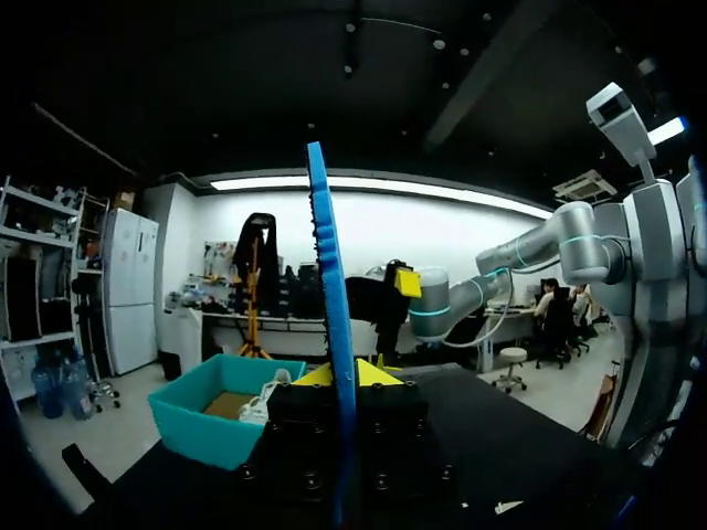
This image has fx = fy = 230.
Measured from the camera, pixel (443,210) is 3.41 meters away.
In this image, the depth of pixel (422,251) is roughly 3.31 meters.
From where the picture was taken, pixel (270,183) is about 2.93 meters away.
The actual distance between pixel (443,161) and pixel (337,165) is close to 1.61 meters.
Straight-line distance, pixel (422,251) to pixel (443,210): 0.80 meters.
